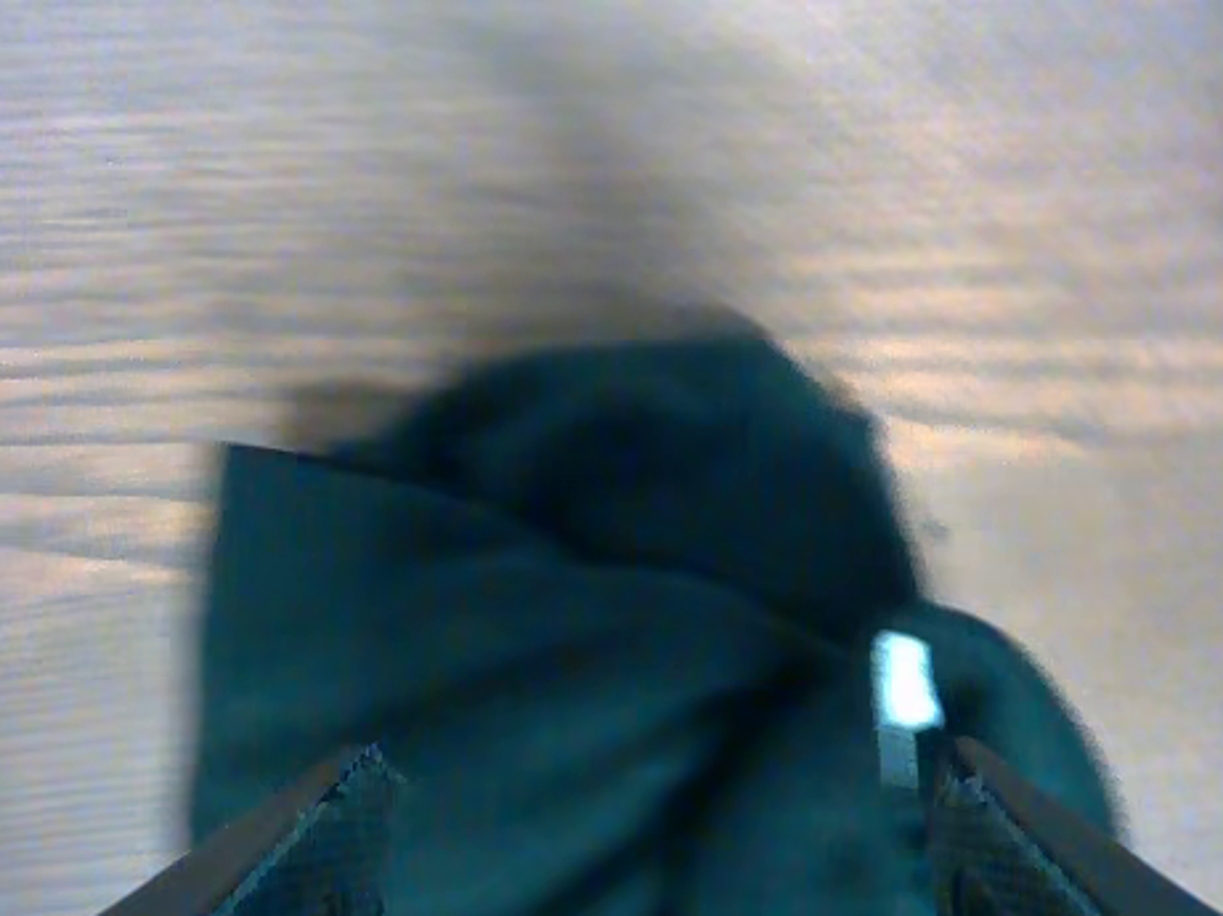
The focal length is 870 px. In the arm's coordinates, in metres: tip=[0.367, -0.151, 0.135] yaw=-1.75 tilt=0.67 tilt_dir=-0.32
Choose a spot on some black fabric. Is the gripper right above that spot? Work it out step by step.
Black fabric: pixel (558, 593)
Where the gripper would land: (581, 712)
Gap right in the picture: about -0.007 m
Gap up in the picture: about 0.030 m
Picture right, in the arm's axes = (cos(yaw), sin(yaw)) = (cos(-1.75), sin(-1.75)) = (-0.178, -0.984)
Picture up, in the arm's axes = (-sin(yaw), cos(yaw)) = (0.984, -0.178)
Move = gap right * picture right + gap up * picture up = -0.007 * (-0.178, -0.984) + 0.030 * (0.984, -0.178) = (0.031, 0.002) m
Goal = tip + move = (0.367, -0.151) + (0.031, 0.002) = (0.398, -0.149) m
Length of the move = sqrt(0.031^2 + 0.002^2) = 0.031 m
Lined up (within 0.02 m)? 0.031 >= 0.02, so no
